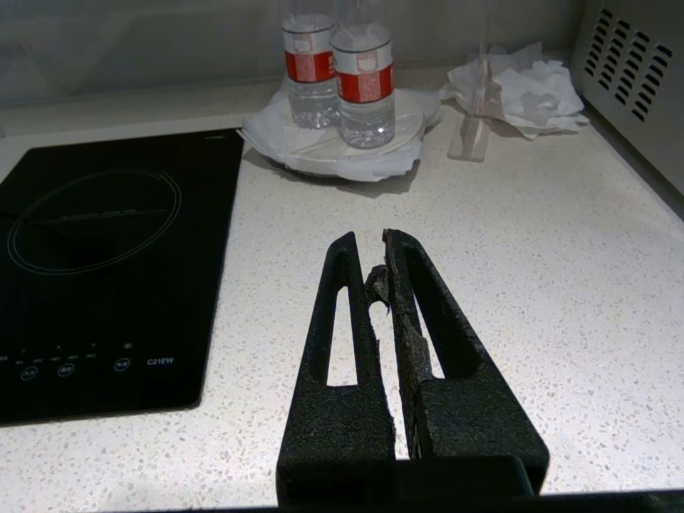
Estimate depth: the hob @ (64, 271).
45.2 cm
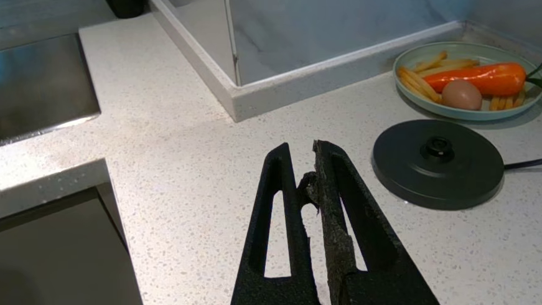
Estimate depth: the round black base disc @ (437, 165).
41.6 cm
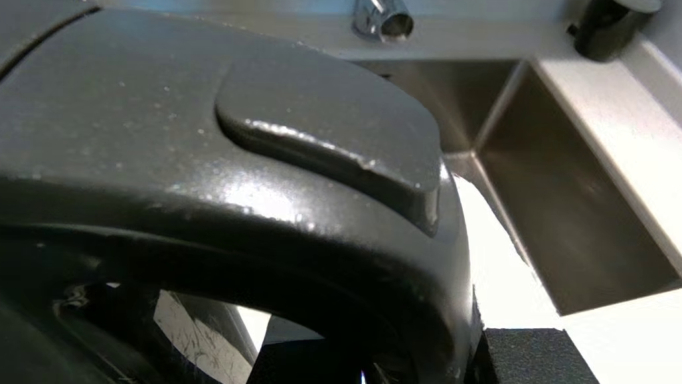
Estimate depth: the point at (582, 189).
56.0 cm
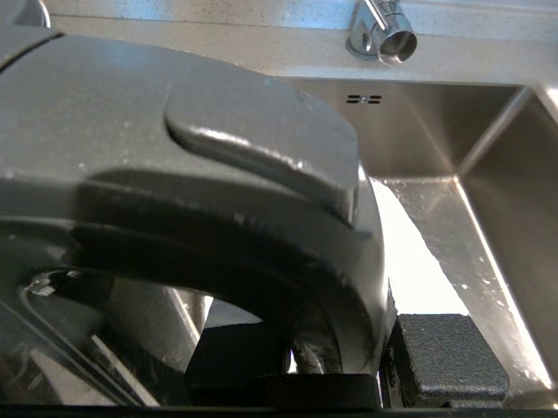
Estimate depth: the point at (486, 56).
52.5 cm
